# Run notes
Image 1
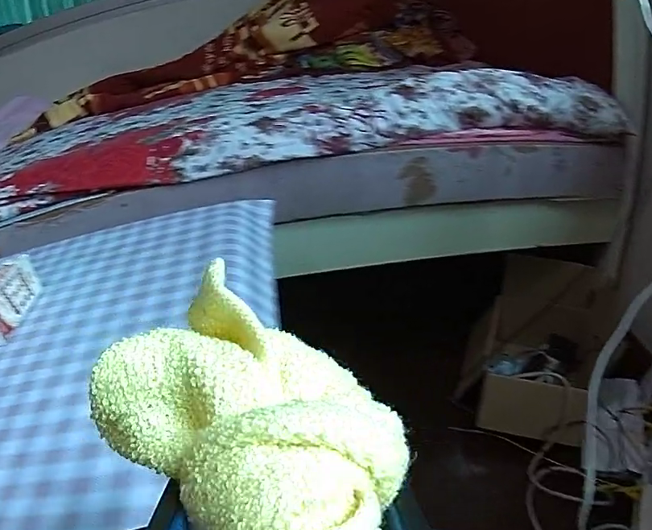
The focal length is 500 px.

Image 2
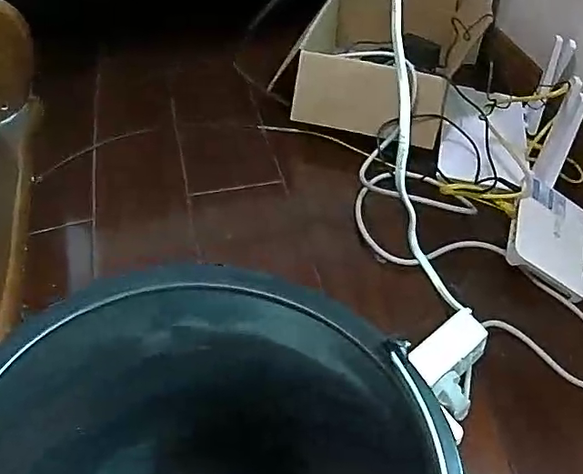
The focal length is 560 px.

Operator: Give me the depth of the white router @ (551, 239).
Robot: About 60.2 cm
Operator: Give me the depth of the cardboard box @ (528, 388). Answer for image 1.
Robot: About 76.1 cm
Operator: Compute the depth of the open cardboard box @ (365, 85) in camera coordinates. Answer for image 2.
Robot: About 71.0 cm
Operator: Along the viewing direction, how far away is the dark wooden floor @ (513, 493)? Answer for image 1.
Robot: About 69.3 cm
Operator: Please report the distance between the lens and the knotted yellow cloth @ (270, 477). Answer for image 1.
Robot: About 8.3 cm
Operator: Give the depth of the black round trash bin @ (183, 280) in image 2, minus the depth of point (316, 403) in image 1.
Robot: 18.0 cm
